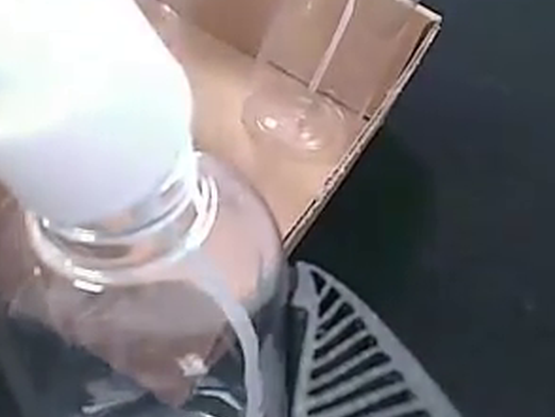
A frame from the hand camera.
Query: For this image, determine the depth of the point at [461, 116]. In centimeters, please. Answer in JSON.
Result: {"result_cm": 33.2}
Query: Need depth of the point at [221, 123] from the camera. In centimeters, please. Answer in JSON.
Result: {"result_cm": 29.6}
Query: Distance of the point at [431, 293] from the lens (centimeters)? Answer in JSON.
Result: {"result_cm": 27.4}
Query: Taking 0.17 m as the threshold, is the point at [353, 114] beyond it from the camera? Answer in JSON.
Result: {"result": true}
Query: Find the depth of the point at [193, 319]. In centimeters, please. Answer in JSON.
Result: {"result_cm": 10.9}
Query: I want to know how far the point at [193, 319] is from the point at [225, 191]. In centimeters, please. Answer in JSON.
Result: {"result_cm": 1.7}
